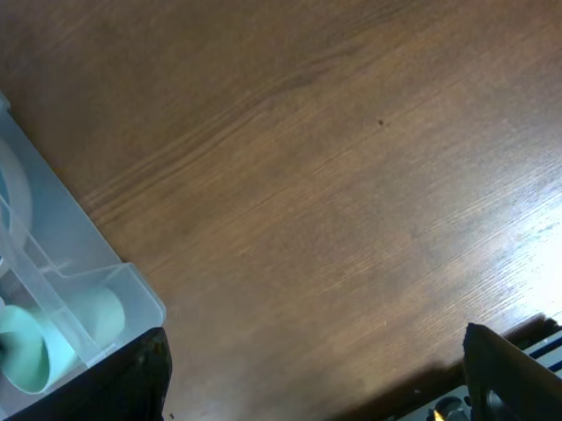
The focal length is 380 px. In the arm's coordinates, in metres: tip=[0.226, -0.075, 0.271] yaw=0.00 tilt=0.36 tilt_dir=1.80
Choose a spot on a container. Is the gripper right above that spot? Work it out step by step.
Container: at (28, 220)
Where the gripper would land: (333, 222)
Gap right in the image ≈ -0.304 m
Gap up in the image ≈ 0.000 m
Image right, in the arm's axes = (cos(yaw), sin(yaw)) = (cos(0.00), sin(0.00)) = (1.000, 0.000)
Image up, in the arm's axes = (-sin(yaw), cos(yaw)) = (0.000, 1.000)
Move = gap right · image right + gap up · image up = -0.304 · (1.000, 0.000) + 0.000 · (0.000, 1.000) = (-0.304, 0.000) m
Goal = tip + move = (0.226, -0.075) + (-0.304, 0.000) = (-0.078, -0.075) m
Distance to move = √((-0.304)² + 0.000²) = 0.304 m
Lined up (within 0.02 m)? 0.304 ≥ 0.02, so no
